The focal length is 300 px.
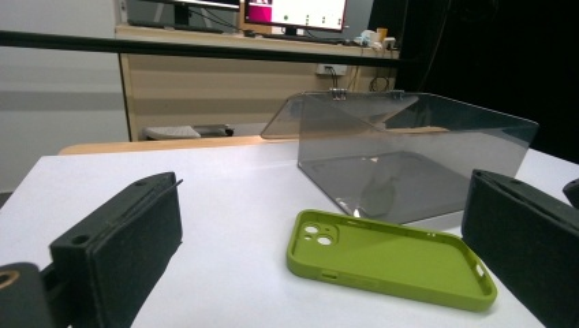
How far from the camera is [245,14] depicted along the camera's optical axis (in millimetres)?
1696

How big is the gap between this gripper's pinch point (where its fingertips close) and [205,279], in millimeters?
143

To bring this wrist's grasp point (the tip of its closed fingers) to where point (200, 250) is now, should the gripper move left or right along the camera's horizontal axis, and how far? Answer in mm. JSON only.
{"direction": "left", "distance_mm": 82}

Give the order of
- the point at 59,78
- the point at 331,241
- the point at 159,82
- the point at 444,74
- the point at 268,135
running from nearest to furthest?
the point at 331,241
the point at 268,135
the point at 59,78
the point at 159,82
the point at 444,74

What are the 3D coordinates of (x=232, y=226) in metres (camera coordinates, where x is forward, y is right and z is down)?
(0.270, -0.053, 0.057)

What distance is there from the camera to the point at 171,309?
18.7 cm

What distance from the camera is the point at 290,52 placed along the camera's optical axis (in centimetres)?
118.0

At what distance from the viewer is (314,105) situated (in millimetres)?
336

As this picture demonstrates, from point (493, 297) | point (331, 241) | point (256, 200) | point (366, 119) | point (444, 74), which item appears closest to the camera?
point (493, 297)

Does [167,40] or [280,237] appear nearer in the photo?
[280,237]

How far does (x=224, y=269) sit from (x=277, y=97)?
56.12 inches

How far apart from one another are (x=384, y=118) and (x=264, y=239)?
284 millimetres

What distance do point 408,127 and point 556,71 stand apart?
1115 millimetres

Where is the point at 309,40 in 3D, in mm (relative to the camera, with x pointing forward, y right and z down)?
(1732, 111, -723)

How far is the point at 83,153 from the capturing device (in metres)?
0.417

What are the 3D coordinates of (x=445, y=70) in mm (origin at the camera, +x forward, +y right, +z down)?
(1461, 771, -463)

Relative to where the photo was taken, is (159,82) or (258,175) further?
(159,82)

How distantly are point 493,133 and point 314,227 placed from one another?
200 millimetres

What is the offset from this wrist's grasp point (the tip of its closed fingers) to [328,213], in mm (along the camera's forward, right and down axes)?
(169, 27, 40)

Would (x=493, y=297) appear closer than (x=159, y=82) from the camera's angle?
Yes

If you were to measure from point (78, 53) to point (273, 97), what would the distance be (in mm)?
855

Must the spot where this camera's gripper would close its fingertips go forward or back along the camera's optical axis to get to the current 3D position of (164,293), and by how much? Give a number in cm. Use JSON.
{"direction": "forward", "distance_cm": 8.4}

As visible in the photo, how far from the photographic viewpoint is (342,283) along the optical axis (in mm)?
218

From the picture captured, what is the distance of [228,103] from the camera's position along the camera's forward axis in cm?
149.7

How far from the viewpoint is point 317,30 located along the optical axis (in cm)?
182.8

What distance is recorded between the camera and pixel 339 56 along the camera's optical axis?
4.157 ft

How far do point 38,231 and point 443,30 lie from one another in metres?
1.586
